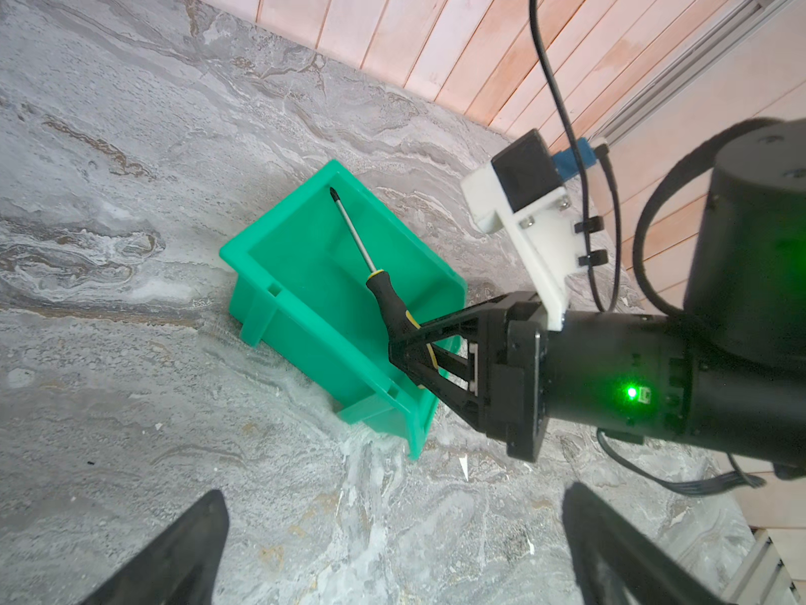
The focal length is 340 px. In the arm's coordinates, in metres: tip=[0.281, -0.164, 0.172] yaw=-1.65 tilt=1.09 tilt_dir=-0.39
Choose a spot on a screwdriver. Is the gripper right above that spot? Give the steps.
Screwdriver: pixel (396, 316)
Where the gripper would land: (272, 511)
Error right in the image ≈ 0.041 m
Error up in the image ≈ 0.102 m
Image right, in the arm's axes = (cos(yaw), sin(yaw)) = (cos(-1.65), sin(-1.65)) = (-0.079, -0.997)
Image up, in the arm's axes = (-sin(yaw), cos(yaw)) = (0.997, -0.079)
Move = error right × image right + error up × image up = 0.041 × (-0.079, -0.997) + 0.102 × (0.997, -0.079) = (0.098, -0.049) m
Target = tip + move = (0.281, -0.164) + (0.098, -0.049) = (0.379, -0.213) m
Length of the move = √(0.098² + (-0.049)²) = 0.110 m
Lined up (within 0.02 m)? 0.110 ≥ 0.02, so no
